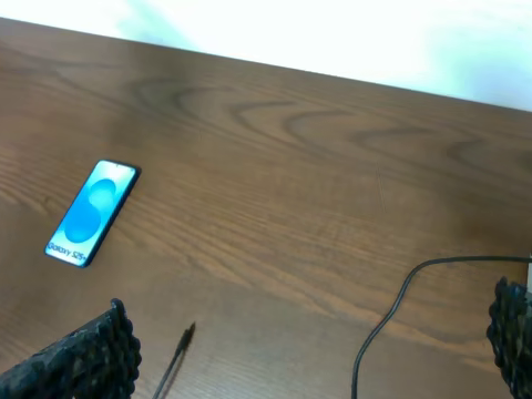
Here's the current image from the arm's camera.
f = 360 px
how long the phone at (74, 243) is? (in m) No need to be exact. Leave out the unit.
0.16
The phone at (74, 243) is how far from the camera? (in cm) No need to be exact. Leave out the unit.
50
